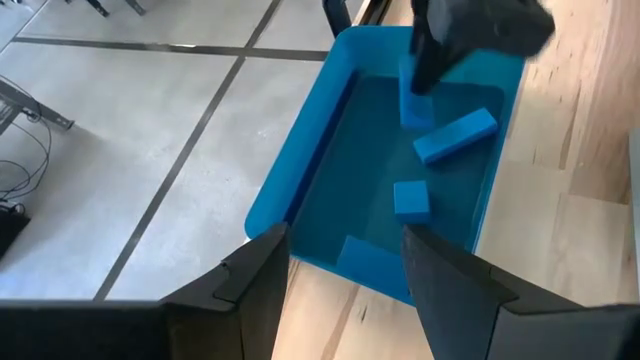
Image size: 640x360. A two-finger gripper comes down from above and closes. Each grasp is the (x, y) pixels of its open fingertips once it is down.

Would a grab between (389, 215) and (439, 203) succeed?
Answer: Yes

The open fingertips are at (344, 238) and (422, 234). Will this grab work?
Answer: No

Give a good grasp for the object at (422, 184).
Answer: [[387, 209], [444, 205]]

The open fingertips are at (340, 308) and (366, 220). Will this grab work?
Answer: Yes

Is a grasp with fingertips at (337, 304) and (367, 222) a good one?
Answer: Yes

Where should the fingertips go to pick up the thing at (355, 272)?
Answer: [[340, 291], [364, 232]]

